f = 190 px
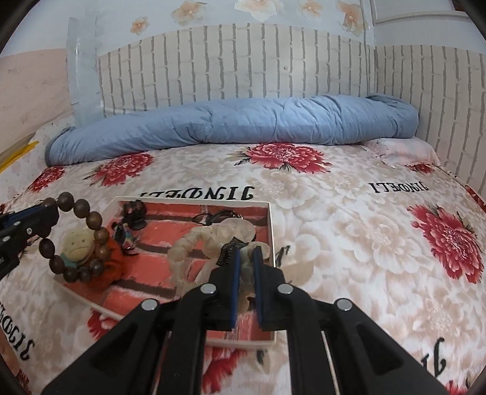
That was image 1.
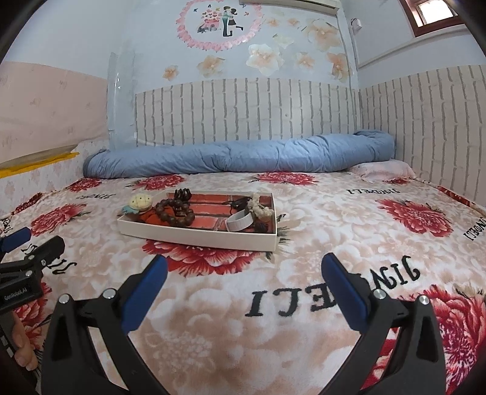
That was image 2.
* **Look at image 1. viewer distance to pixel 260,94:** 39.5 inches
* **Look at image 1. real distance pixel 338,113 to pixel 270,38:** 24.7 inches
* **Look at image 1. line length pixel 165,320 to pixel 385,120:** 36.1 inches
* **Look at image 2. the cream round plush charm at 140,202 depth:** 14.5 inches
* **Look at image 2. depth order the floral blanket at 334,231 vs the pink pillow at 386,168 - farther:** The pink pillow
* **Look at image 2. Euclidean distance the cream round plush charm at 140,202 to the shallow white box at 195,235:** 6.3 inches
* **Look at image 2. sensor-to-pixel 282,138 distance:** 51.7 inches
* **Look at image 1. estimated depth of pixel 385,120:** 23.8 inches
